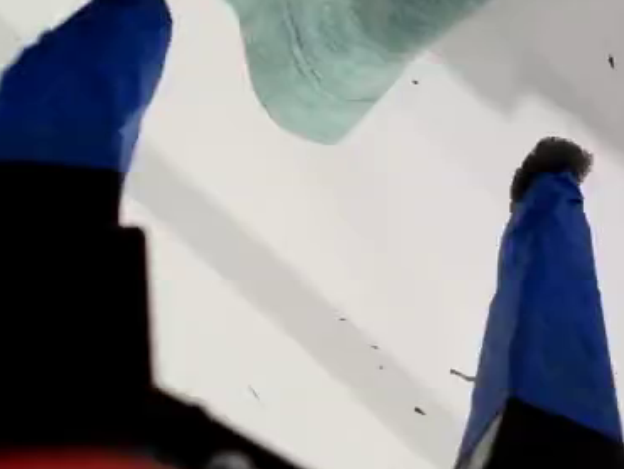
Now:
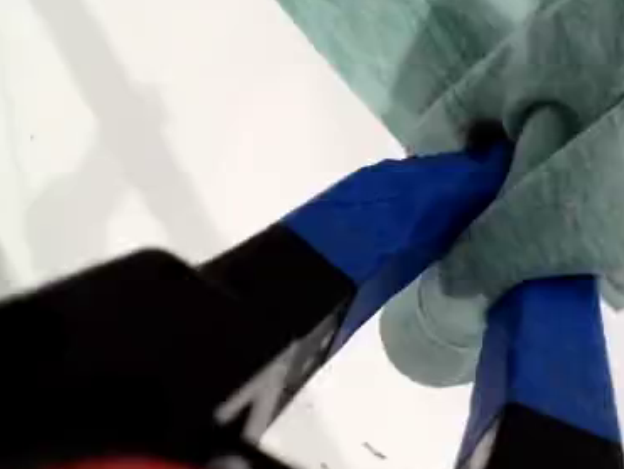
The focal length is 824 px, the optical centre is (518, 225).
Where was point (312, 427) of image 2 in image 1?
[413, 434]
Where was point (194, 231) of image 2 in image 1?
[193, 239]
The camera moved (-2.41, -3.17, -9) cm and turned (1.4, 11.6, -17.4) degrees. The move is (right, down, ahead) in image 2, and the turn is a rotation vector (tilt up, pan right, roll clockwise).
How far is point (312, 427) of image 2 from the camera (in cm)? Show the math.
Same point in image 1: (413, 434)
Lens distortion: small
With the camera's turn undone = (413, 434) rotated by (-1.4, -11.6, 17.4) degrees = (172, 398)
Parallax in x = 172 - 312 = -140 px
Pixels from centre = 172 - 518 = -346 px
Depth = (focal length * move right - pixels from centre * move ahead) / parallax = (824 * (-2.41) - (-346) * (-9)) / (-140) = (-1985.84 - 3114) / (-140) = -5099.84 / (-140) = 36.4 cm
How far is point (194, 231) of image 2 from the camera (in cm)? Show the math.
Same point in image 1: (193, 239)
Lens distortion: small
With the camera's turn undone = (193, 239) rotated by (-1.4, -11.6, 17.4) degrees = (-7, 126)
Parallax in x = -7 - 194 = -201 px
Pixels from centre = -7 - 518 = -525 px
Depth = (focal length * move right - pixels from centre * move ahead) / parallax = (824 * (-2.41) - (-525) * (-9)) / (-201) = (-1985.84 - 4725) / (-201) = -6710.84 / (-201) = 33.4 cm
